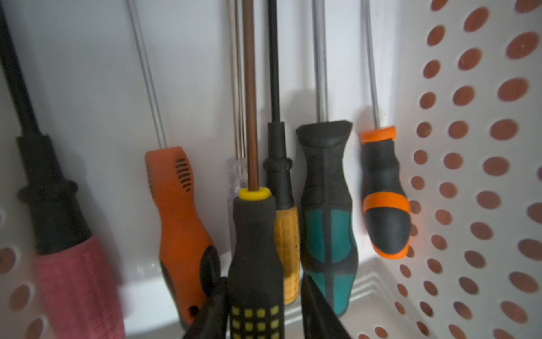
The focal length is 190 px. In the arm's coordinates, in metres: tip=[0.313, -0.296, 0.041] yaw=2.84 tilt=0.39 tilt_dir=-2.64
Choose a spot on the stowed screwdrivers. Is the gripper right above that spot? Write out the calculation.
Stowed screwdrivers: pixel (326, 223)
Where the gripper would land: (265, 285)
Error right in the image ≈ 0.030 m
Error up in the image ≈ 0.027 m
Image right, in the arm's axes = (cos(yaw), sin(yaw)) = (cos(2.84), sin(2.84)) = (-0.955, 0.297)
Image up, in the arm's axes = (-sin(yaw), cos(yaw)) = (-0.297, -0.955)
Move = error right × image right + error up × image up = 0.030 × (-0.955, 0.297) + 0.027 × (-0.297, -0.955) = (-0.037, -0.017) m
Target = tip + move = (0.313, -0.296) + (-0.037, -0.017) = (0.276, -0.313) m
Distance to move = √((-0.037)² + (-0.017)²) = 0.041 m
Lined up (within 0.02 m)? 0.041 ≥ 0.02, so no
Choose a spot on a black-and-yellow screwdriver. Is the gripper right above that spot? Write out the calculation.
Black-and-yellow screwdriver: pixel (255, 264)
Where the gripper would land: (265, 285)
Error right in the image ≈ -0.008 m
Error up in the image ≈ 0.019 m
Image right, in the arm's axes = (cos(yaw), sin(yaw)) = (cos(2.84), sin(2.84)) = (-0.955, 0.297)
Image up, in the arm's axes = (-sin(yaw), cos(yaw)) = (-0.297, -0.955)
Move = error right × image right + error up × image up = -0.008 × (-0.955, 0.297) + 0.019 × (-0.297, -0.955) = (0.002, -0.021) m
Target = tip + move = (0.313, -0.296) + (0.002, -0.021) = (0.315, -0.317) m
Distance to move = √(0.002² + (-0.021)²) = 0.021 m
Lined up (within 0.02 m)? 0.021 ≥ 0.02, so no
